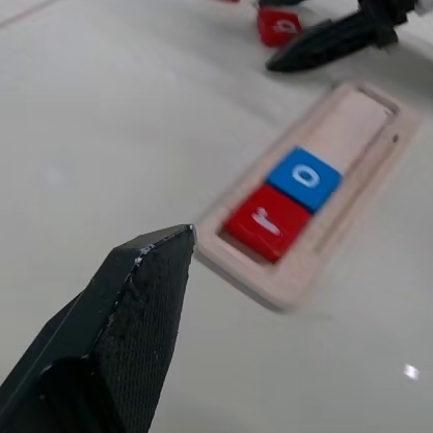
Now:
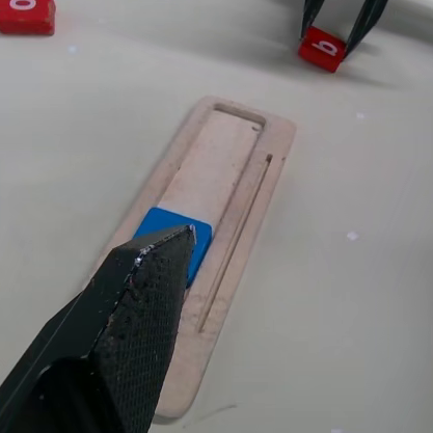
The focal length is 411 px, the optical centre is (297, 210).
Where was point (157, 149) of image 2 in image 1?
[305, 106]
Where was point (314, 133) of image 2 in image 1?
out of view
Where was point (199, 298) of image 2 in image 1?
[321, 226]
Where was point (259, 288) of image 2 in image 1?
[368, 235]
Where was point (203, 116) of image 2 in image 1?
[347, 91]
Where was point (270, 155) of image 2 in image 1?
[397, 136]
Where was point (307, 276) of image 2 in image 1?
[410, 239]
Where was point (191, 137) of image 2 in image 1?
[334, 105]
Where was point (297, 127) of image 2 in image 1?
[422, 121]
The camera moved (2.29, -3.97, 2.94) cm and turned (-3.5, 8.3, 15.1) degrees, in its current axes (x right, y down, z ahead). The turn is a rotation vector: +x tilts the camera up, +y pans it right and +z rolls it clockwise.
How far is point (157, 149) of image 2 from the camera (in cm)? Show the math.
Match in image 1: (305, 106)
Lens distortion: small
Corrected for the turn = (305, 106) rotated by (3.5, -8.3, -15.1) degrees = (214, 87)
Shift in y = 87 − 149 = -62 px
Pixels from centre = 87 − 210 = -123 px
Depth = (focal length × move down − pixels from centre × move ahead) / shift = (411 × (-3.97) − (-123) × 2.94) / (-62) = (-1631.67 − (-361.62)) / (-62) = -1270.05 / (-62) = 20.5 cm
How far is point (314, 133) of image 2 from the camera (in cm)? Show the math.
Match in image 1: out of view, so can't triangulate
Estimated depth ≈ 23.8 cm
